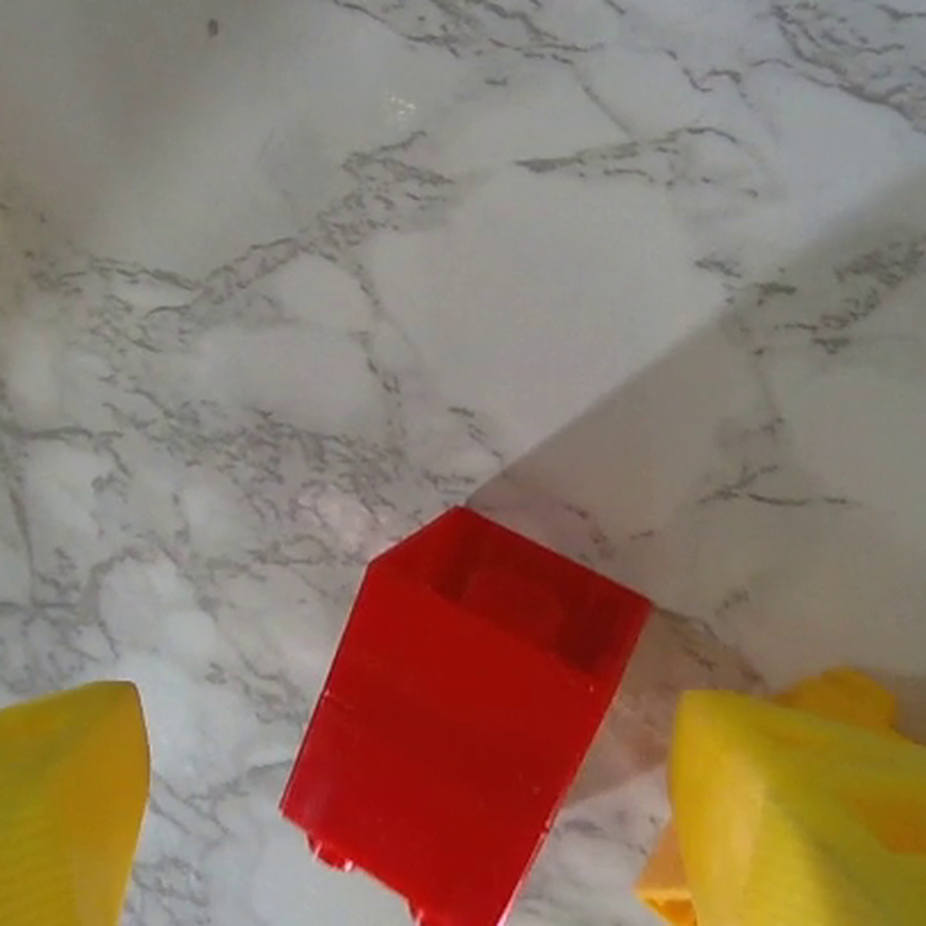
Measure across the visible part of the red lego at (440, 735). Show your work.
Actual size ≈ 4.8 cm
Opposite edges: (372, 877), (535, 542)
Size in pixels = √((535 − 372)² + (877 − 542)²) = 373 px
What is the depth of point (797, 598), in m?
0.118
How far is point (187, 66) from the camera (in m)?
0.146
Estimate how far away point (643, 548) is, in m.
0.125
